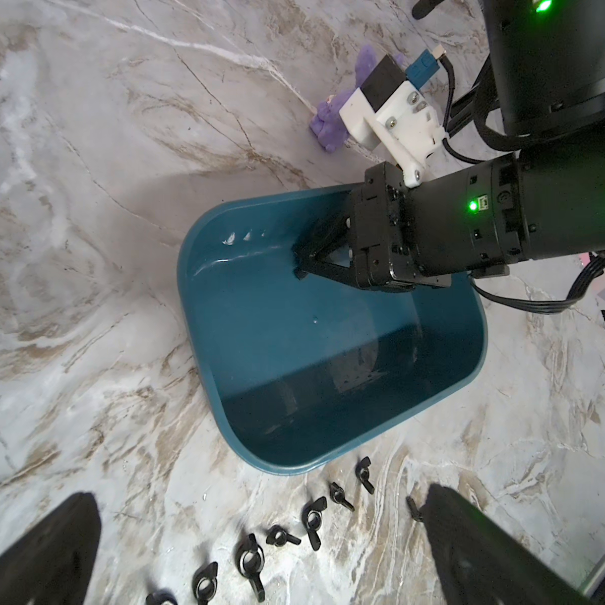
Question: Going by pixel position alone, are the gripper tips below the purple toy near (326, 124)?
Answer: Yes.

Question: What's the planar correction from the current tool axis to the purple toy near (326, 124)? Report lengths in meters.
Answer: Right 0.061 m; up 0.094 m.

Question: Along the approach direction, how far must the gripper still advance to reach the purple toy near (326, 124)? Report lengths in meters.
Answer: 0.297 m.

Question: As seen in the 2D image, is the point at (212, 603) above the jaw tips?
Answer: No.

